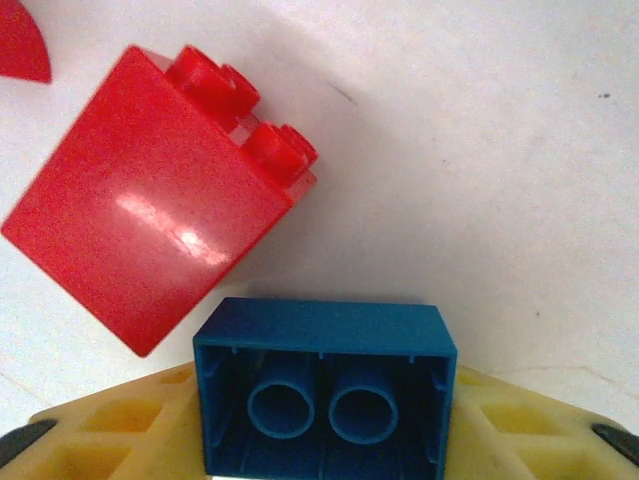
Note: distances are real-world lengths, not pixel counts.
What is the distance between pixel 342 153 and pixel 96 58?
0.189 ft

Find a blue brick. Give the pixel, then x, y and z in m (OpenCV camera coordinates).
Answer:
(324,335), at (0.001, 0.018, 0.075)

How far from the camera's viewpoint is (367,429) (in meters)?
0.078

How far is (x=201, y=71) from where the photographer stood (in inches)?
2.23

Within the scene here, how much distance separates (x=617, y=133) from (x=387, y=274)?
2.10 inches

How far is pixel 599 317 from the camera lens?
86 mm

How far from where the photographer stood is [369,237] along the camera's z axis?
88 mm

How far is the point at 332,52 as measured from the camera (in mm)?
79

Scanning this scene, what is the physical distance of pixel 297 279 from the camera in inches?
3.62

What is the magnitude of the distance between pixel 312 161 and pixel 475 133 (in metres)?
0.034

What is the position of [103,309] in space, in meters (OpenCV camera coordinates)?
(-0.035, 0.011, 0.064)

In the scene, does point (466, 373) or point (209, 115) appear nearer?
point (209, 115)

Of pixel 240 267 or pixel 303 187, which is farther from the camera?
pixel 240 267

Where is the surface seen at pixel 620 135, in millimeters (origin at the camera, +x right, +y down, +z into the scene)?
(60, -21, 77)

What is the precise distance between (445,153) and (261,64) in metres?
0.043

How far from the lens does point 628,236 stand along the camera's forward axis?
0.266 feet

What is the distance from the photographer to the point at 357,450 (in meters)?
0.082

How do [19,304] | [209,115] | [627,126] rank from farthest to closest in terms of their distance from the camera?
1. [19,304]
2. [627,126]
3. [209,115]
